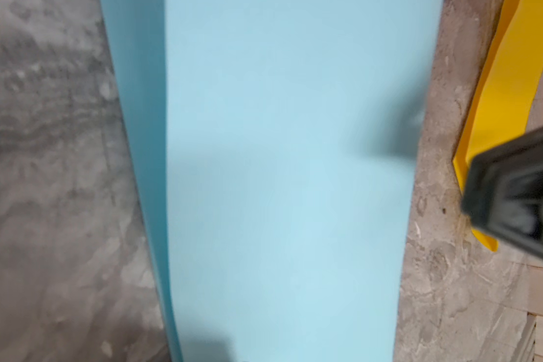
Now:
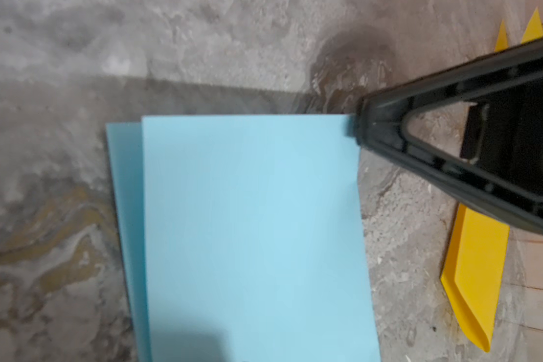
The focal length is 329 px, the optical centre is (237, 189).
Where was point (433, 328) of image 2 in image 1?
[443, 209]
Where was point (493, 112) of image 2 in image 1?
moved
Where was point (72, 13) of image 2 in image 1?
out of view
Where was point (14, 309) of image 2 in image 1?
out of view
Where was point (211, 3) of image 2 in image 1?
out of view
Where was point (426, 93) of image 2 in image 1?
moved
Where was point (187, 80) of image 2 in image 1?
out of view
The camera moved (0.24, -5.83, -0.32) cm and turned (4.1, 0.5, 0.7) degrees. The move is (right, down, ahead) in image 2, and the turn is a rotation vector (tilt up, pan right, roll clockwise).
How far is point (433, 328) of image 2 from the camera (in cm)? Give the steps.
Same point in image 1: (443, 209)
Lens distortion: small, but non-square pixels can throw off triangulation
Estimated depth: about 21.2 cm
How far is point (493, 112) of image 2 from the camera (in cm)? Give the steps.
Same point in image 1: it moved, so can't triangulate
Estimated depth: about 11.7 cm
